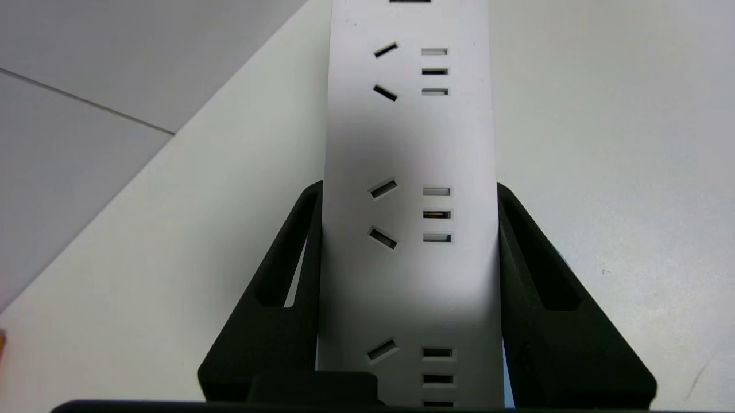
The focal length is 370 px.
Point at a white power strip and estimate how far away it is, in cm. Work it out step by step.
Pixel: (409, 323)
Edges: (323, 204), (496, 204)
Size in pixels = 496 - 323 = 173 px
True size ≈ 5.1 cm
Distance = focal length * true size / size in pixels = 370 * 5.1 / 173 = 10.9 cm
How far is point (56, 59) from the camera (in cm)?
25.5
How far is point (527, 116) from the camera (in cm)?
28.2
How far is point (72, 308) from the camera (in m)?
0.397
